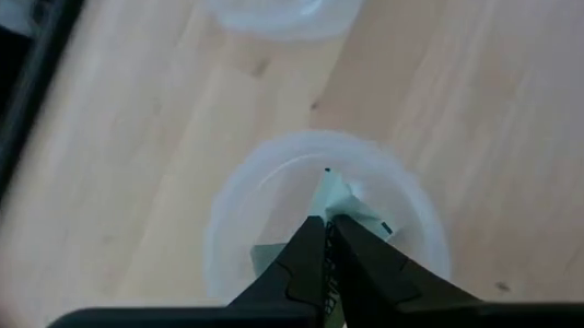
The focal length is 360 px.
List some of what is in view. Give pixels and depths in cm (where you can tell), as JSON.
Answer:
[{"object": "small round clear tub", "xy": [268, 200]}, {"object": "pale green paper sachet", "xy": [336, 197], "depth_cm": 10.7}]

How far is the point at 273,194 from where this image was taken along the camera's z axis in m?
0.219

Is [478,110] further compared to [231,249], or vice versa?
[231,249]

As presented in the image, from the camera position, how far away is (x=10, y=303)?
337 mm

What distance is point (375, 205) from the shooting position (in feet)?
0.616

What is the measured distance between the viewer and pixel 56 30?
0.358 meters

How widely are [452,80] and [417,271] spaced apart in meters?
0.141

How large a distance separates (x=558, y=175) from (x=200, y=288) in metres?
0.208

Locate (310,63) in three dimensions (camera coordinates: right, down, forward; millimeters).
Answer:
(11, -63, 224)

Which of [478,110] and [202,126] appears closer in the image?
[478,110]

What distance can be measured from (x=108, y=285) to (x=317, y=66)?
9.07 inches

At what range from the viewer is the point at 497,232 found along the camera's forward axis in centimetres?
15.9

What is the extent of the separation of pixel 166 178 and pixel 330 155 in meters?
0.133

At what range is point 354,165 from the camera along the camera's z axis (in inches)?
7.77

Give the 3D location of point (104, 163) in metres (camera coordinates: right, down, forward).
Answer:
(-0.163, 0.000, 0.307)

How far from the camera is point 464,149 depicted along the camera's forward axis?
0.564ft

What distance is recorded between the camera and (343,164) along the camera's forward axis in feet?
0.658

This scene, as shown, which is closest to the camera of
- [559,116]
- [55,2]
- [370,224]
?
[370,224]
